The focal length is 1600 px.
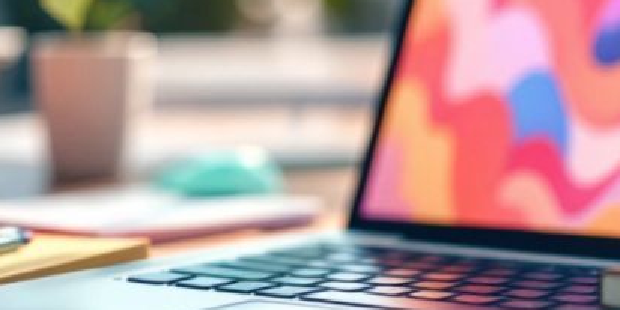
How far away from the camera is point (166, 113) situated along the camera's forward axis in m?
1.97

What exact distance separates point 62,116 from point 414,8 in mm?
450

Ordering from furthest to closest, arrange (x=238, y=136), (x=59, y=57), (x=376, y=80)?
(x=376, y=80) > (x=238, y=136) > (x=59, y=57)

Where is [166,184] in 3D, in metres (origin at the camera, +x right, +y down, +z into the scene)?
(-0.10, 0.02, 1.15)

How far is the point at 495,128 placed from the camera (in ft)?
3.01

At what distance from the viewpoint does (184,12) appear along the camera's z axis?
4.04 metres

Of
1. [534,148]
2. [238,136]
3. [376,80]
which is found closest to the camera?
[534,148]

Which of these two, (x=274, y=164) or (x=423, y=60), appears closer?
(x=423, y=60)

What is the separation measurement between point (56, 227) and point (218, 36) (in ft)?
10.2

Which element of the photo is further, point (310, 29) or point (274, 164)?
point (310, 29)

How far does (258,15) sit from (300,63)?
76.7 inches

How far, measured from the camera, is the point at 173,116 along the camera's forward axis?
1.91 meters

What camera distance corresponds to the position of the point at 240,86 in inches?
80.4

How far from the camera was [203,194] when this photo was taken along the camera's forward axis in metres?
1.13

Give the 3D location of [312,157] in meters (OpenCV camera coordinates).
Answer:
(0.00, 0.00, 1.45)

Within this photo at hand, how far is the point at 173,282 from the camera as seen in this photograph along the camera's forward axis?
712mm

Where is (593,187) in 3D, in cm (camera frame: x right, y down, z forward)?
(15, 2, 85)

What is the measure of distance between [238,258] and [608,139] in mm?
223

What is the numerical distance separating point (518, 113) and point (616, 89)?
0.06 meters

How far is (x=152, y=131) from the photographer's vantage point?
68.2 inches

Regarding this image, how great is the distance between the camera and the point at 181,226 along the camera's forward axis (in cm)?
96

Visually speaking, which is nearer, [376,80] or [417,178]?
[417,178]

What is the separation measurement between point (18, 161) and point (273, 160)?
0.76 ft
